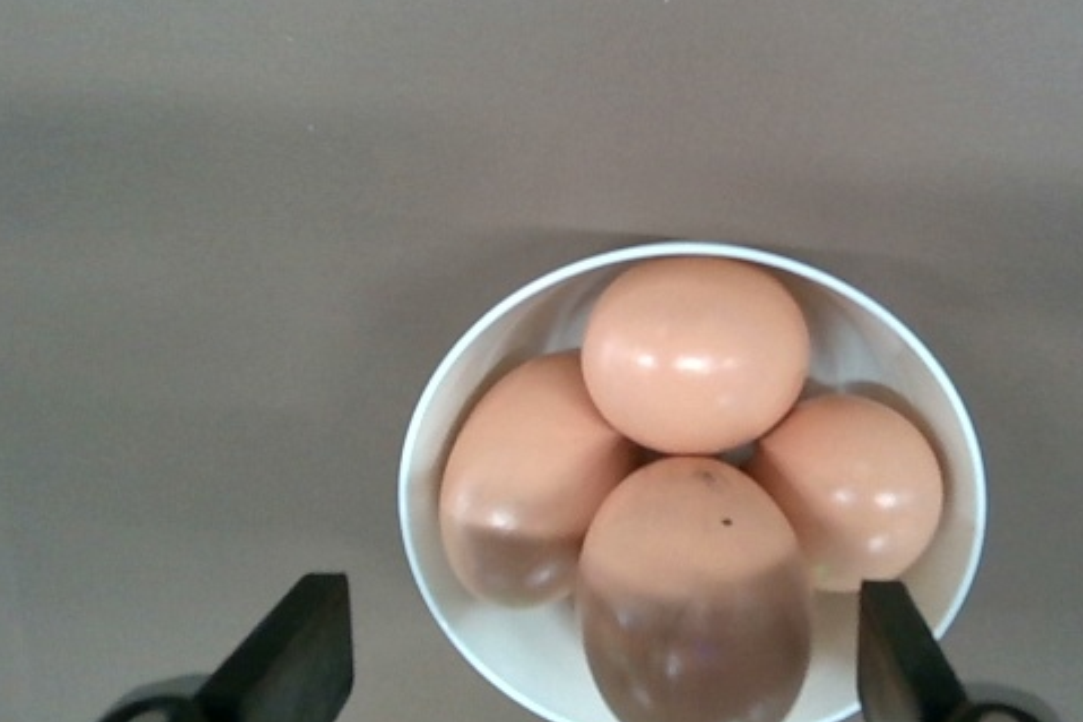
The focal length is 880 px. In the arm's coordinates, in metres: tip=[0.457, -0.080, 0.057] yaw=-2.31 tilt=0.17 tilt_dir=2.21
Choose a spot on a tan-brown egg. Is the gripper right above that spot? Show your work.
Tan-brown egg: pixel (848, 467)
Spot straight below the gripper: (612, 598)
Offset right in the image ≈ 0.046 m
Offset up in the image ≈ 0.018 m
Image right, in the arm's axes = (cos(yaw), sin(yaw)) = (cos(-2.31), sin(-2.31)) = (-0.674, -0.739)
Image up, in the arm's axes = (-sin(yaw), cos(yaw)) = (0.739, -0.674)
Move = offset right * image right + offset up * image up = 0.046 * (-0.674, -0.739) + 0.018 * (0.739, -0.674) = (-0.018, -0.046) m
Goal = tip + move = (0.457, -0.080) + (-0.018, -0.046) = (0.439, -0.126) m
Length of the move = sqrt((-0.018)^2 + (-0.046)^2) = 0.049 m
Lined up (within 0.02 m)? 0.049 >= 0.02, so no
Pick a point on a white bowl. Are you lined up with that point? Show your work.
White bowl: pixel (525, 650)
Spot straight below the gripper: (612, 598)
Offset right in the image ≈ -0.023 m
Offset up in the image ≈ -0.030 m
Image right, in the arm's axes = (cos(yaw), sin(yaw)) = (cos(-2.31), sin(-2.31)) = (-0.674, -0.739)
Image up, in the arm's axes = (-sin(yaw), cos(yaw)) = (0.739, -0.674)
Move = offset right * image right + offset up * image up = -0.023 * (-0.674, -0.739) + (-0.030) * (0.739, -0.674) = (-0.007, 0.037) m
Goal = tip + move = (0.457, -0.080) + (-0.007, 0.037) = (0.450, -0.043) m
Length of the move = sqrt((-0.007)^2 + 0.037^2) = 0.038 m
Lined up (within 0.02 m)? 0.038 >= 0.02, so no
